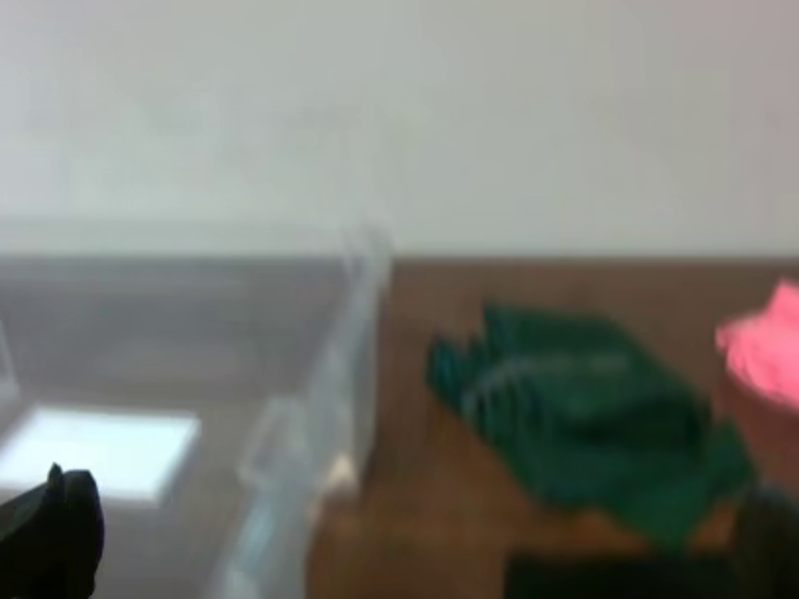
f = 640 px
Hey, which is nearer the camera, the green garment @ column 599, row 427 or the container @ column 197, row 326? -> The green garment.
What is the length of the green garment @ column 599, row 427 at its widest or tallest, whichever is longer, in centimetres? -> About 18.0 cm.
